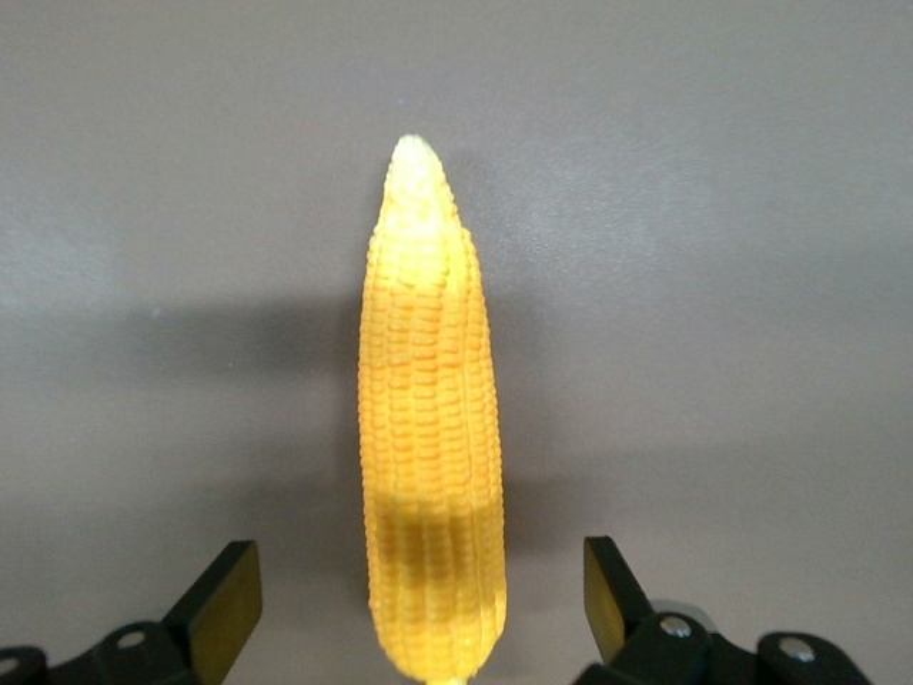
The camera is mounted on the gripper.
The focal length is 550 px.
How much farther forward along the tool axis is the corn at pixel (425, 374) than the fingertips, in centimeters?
1.0

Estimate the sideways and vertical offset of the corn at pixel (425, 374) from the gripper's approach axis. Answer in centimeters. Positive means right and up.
0.1, 5.0

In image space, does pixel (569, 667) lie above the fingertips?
no

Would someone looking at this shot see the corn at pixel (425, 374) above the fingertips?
yes

